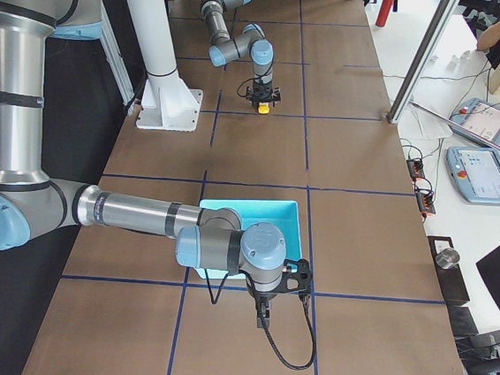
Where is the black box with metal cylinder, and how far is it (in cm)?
(446, 256), 108.6 cm
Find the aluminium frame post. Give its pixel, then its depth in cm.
(437, 26), 108.8 cm
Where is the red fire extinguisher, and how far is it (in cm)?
(384, 11), 204.8 cm
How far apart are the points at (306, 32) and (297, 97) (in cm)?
58.3
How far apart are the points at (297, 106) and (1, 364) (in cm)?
141.5
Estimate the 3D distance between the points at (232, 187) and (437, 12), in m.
0.905
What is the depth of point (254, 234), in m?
0.548
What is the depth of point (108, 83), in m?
1.445
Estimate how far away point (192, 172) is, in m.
1.280
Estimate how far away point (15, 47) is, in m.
0.541
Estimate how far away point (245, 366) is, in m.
0.892
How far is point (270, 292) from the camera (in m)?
0.658
